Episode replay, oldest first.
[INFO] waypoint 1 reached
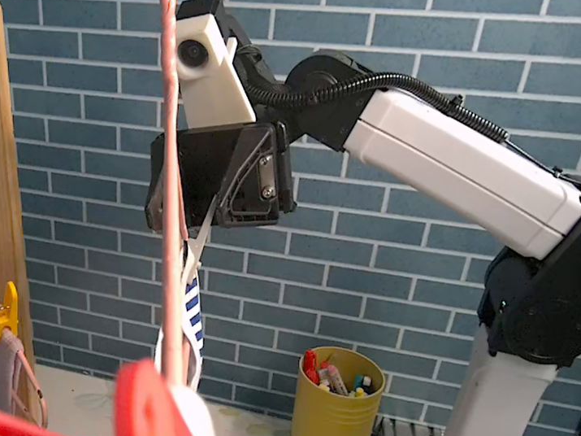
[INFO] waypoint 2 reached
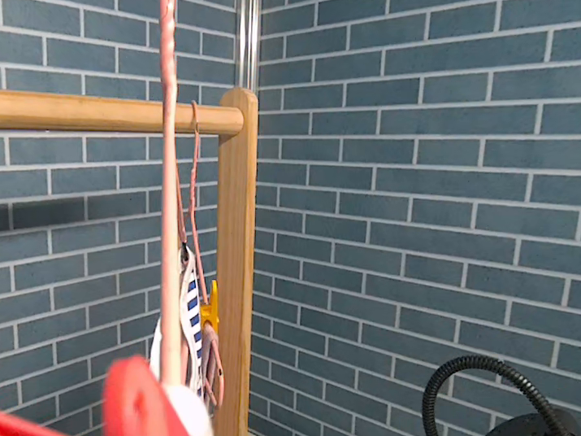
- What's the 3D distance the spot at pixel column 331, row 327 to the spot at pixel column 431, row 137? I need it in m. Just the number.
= 0.349
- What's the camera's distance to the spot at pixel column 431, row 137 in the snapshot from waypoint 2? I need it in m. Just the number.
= 0.889
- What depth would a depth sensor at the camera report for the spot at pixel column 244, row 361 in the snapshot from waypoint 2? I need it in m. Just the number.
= 0.663
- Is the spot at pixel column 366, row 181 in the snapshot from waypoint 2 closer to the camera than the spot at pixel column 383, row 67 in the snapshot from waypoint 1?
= No.
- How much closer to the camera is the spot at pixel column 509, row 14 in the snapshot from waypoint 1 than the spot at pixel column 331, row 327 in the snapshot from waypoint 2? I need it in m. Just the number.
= 0.267
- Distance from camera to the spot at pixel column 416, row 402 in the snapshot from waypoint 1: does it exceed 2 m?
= No.
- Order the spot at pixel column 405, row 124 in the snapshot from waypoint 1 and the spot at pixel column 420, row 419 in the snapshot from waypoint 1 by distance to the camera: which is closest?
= spot at pixel column 405, row 124 in the snapshot from waypoint 1
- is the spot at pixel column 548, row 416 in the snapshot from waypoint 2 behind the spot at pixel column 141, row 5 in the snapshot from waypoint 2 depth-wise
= No.
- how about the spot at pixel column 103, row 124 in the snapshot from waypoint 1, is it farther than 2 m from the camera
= No.
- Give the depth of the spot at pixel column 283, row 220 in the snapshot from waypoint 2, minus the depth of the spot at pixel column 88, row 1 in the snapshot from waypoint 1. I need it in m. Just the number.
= 0.279
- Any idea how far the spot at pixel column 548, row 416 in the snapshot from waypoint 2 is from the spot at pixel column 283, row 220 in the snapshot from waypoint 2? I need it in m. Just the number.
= 0.640
